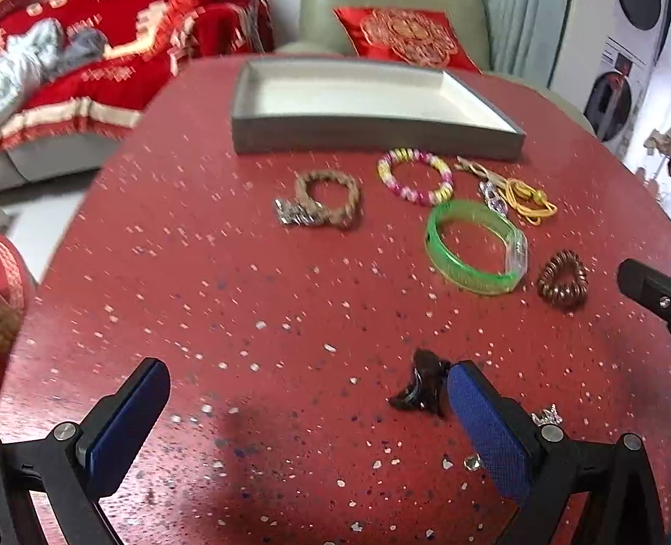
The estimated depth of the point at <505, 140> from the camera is 28 cm.
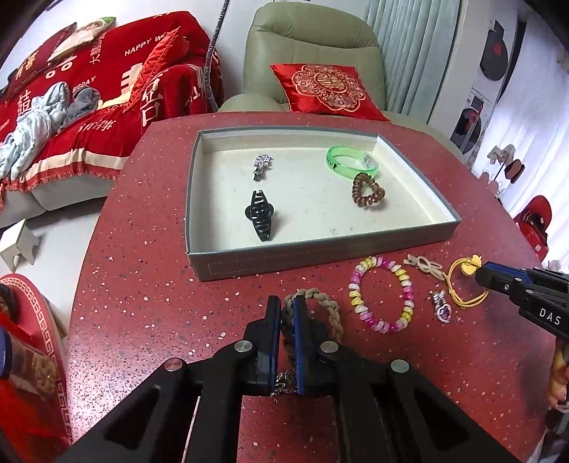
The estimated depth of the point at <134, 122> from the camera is 62 cm.
